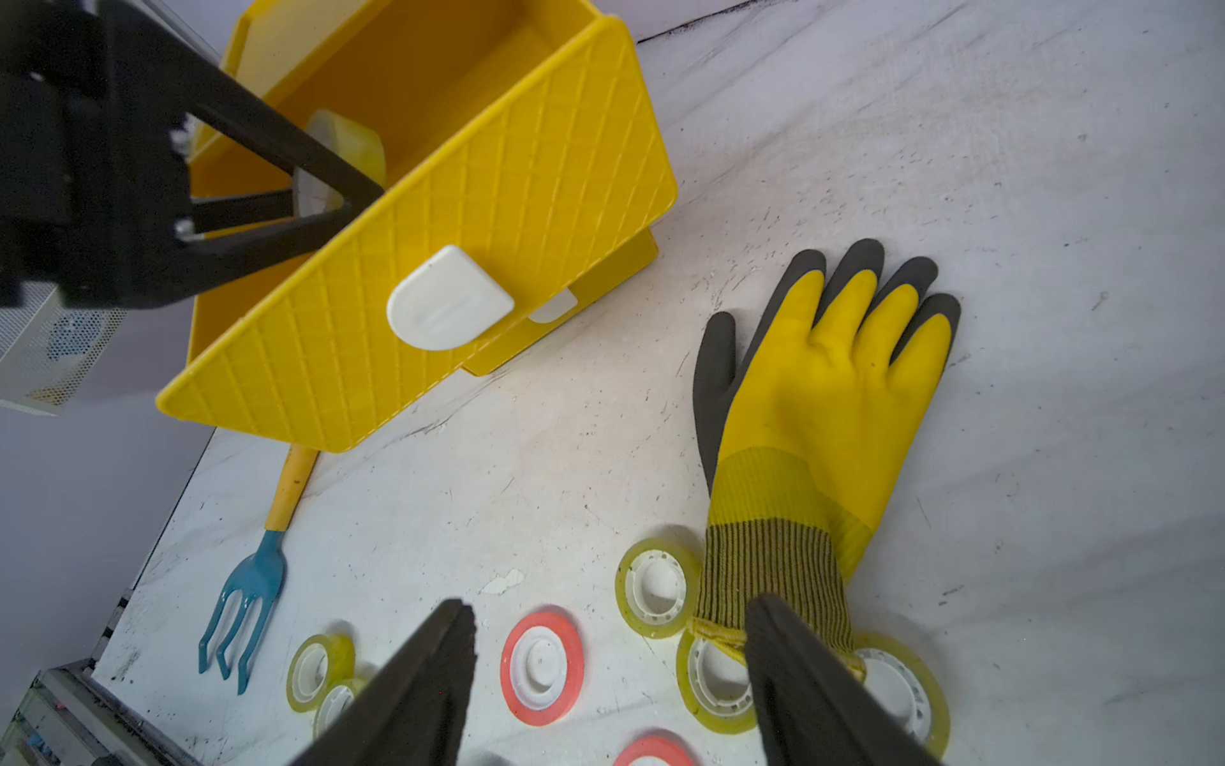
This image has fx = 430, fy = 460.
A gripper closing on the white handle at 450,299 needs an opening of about 3.8 centimeters.
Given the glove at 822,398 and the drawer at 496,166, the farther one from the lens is the glove.
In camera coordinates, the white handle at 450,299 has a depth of 14.5 centimeters.
